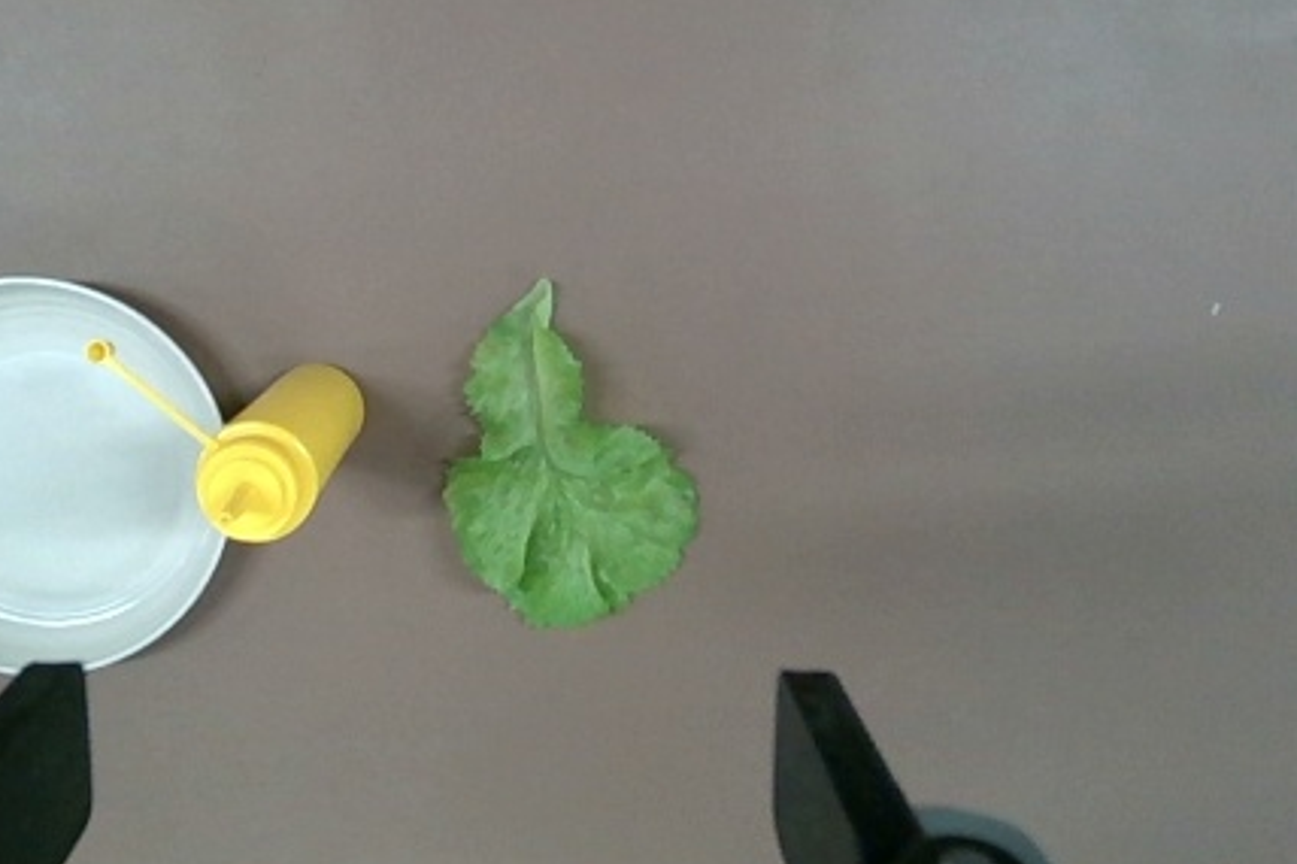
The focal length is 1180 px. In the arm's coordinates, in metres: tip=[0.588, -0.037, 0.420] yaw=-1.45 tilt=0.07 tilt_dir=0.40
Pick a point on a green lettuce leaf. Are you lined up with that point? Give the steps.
Green lettuce leaf: pixel (577, 510)
Where the gripper would land: (505, 350)
Error right in the picture ≈ 0.034 m
Error up in the picture ≈ -0.080 m
Picture right, in the arm's axes = (cos(yaw), sin(yaw)) = (cos(-1.45), sin(-1.45)) = (0.121, -0.993)
Picture up, in the arm's axes = (-sin(yaw), cos(yaw)) = (0.993, 0.121)
Move = error right * picture right + error up * picture up = 0.034 * (0.121, -0.993) + (-0.080) * (0.993, 0.121) = (-0.075, -0.043) m
Target = tip + move = (0.588, -0.037) + (-0.075, -0.043) = (0.513, -0.080) m
Length of the move = sqrt((-0.075)^2 + (-0.043)^2) = 0.086 m
Lined up (within 0.02 m)? 0.086 >= 0.02, so no
